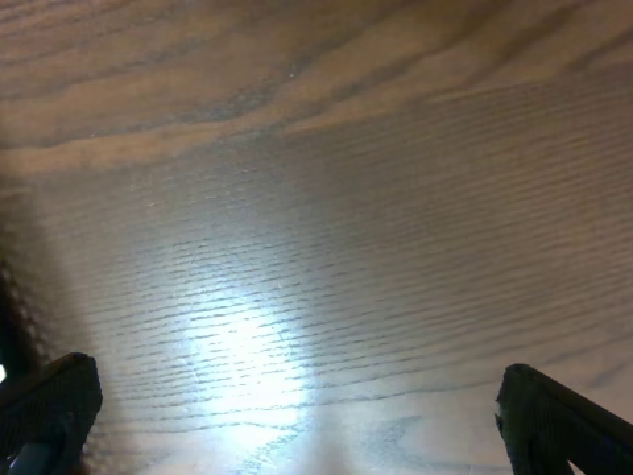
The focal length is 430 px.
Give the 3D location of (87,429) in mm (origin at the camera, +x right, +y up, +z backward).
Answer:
(-51, -43, -93)

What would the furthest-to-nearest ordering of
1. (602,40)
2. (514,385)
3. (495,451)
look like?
1. (495,451)
2. (602,40)
3. (514,385)

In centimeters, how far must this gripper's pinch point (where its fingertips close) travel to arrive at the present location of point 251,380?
17.5

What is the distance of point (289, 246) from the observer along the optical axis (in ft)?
0.770

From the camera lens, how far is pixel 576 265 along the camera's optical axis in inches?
9.37

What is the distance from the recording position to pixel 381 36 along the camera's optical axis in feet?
0.676

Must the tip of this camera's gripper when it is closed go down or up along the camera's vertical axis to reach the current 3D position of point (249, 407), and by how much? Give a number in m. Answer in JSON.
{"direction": "down", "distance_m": 0.070}

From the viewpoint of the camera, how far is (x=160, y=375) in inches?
10.11

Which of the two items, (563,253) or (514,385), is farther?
(563,253)

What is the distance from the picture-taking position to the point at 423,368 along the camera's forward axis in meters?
0.256

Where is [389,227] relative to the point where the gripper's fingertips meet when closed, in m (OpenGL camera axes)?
(0.044, 0.040, -0.137)

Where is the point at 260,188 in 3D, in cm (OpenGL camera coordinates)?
(-3.0, 2.6, -22.6)

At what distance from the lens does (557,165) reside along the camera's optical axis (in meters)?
0.223

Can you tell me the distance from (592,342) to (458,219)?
0.359 feet

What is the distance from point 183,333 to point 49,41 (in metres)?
0.170

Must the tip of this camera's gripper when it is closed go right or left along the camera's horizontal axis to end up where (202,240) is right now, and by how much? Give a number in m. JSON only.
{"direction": "left", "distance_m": 0.058}

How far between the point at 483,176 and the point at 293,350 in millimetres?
142

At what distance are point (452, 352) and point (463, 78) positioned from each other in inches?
5.93

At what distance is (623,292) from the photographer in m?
0.242

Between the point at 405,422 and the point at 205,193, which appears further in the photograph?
the point at 405,422

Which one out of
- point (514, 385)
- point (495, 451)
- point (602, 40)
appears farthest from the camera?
point (495, 451)

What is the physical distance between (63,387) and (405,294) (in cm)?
19.0

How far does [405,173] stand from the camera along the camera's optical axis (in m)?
0.224

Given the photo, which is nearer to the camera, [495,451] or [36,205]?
[36,205]

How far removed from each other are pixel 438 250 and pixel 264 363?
0.120 m

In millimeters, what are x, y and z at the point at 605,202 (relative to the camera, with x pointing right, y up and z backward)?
(150, 18, -229)

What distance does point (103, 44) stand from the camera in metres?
0.206
